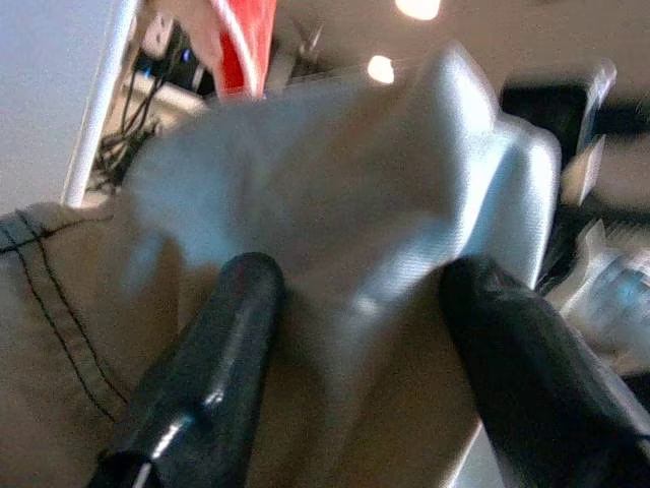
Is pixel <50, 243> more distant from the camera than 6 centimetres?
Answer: Yes
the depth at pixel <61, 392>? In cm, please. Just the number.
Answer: 10.0
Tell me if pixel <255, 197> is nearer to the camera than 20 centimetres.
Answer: Yes
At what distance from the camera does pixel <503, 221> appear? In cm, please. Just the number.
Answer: 9.9
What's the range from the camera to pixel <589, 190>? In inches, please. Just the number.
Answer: 6.8
